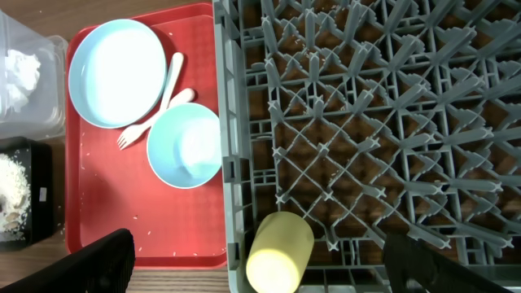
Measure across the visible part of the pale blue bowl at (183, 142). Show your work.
True size ~ 12.0 cm
Edges: (181, 104), (186, 188)
Size in pixels = sqrt((186 - 181)**2 + (188 - 104)**2) = 84 px
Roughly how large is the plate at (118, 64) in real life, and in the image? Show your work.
True size ~ 18.2 cm
Edges: (117, 19), (117, 127)
Size in pixels = 127 - 19 = 108 px
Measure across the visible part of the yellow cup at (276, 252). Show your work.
True size ~ 6.3 cm
Edges: (252, 245), (307, 263)
Size in pixels = sqrt((307 - 252)**2 + (263 - 245)**2) = 58 px
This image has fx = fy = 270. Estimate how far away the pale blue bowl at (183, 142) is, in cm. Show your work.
Distance from the camera = focal length * true size / size in pixels = 270 * 12.0 / 84 = 38.6 cm
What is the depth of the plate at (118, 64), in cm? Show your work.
Distance from the camera = focal length * true size / size in pixels = 270 * 18.2 / 108 = 45.5 cm
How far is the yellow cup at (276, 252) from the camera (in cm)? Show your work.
Distance from the camera = focal length * true size / size in pixels = 270 * 6.3 / 58 = 29.3 cm
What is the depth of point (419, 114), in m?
0.334
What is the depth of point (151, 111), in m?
0.432
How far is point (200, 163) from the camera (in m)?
0.404
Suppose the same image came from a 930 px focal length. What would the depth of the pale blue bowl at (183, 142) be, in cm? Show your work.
Distance from the camera = focal length * true size / size in pixels = 930 * 12.0 / 84 = 132.9 cm
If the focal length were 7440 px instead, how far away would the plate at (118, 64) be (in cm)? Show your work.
Distance from the camera = focal length * true size / size in pixels = 7440 * 18.2 / 108 = 1253.8 cm
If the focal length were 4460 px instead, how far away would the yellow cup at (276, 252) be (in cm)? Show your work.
Distance from the camera = focal length * true size / size in pixels = 4460 * 6.3 / 58 = 484.4 cm
